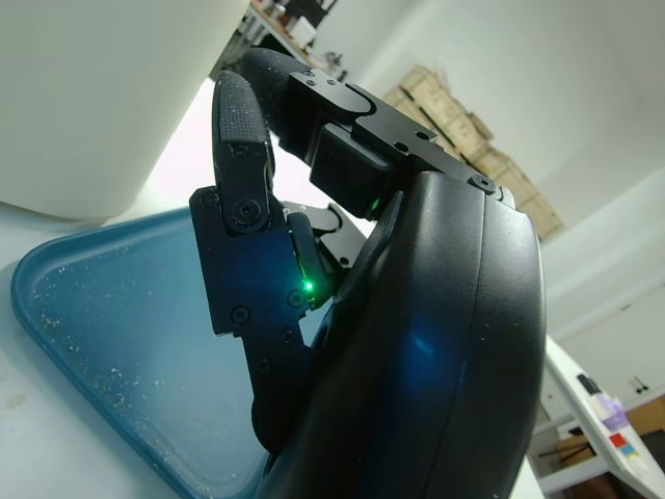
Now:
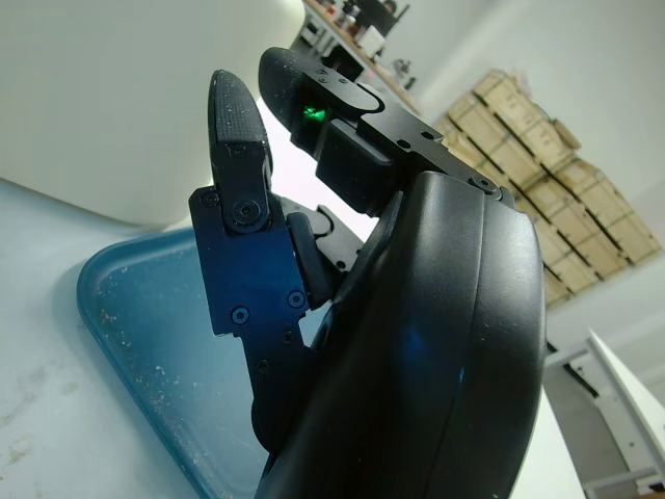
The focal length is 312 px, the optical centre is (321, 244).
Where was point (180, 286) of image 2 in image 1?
[128, 283]
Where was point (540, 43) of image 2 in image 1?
[457, 41]
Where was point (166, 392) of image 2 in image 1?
[126, 394]
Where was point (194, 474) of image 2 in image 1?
[167, 471]
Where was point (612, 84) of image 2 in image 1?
[519, 81]
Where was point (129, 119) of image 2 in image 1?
[61, 101]
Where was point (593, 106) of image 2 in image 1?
[503, 101]
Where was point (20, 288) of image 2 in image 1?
out of view
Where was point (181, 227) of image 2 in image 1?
[121, 221]
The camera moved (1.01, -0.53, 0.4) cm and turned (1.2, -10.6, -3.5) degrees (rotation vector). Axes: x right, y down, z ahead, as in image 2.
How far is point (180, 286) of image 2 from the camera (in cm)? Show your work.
Same point in image 1: (128, 283)
Lens distortion: small
Without the rotation = (128, 283) rotated by (-1.2, 10.6, 3.5) degrees = (198, 277)
Disparity in x = 198 − 180 = 18 px
Pixels from centre = 198 − 321 = -123 px
Depth = (focal length × move right − pixels from centre × move ahead) ÷ disparity = (312 × 1.01 − (-123) × 0.4) ÷ 18 = (315.12 − (-49.2)) ÷ 18 = 364.32 ÷ 18 = 20.2 cm
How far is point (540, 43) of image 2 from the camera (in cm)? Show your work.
Same point in image 1: (457, 41)
Lens distortion: small
Without the rotation = (457, 41) rotated by (-1.2, 10.6, 3.5) degrees = (544, 40)
Disparity in x = 544 − 540 = 4 px, too small to triangulate
Estimated depth ≈ 255.1 cm
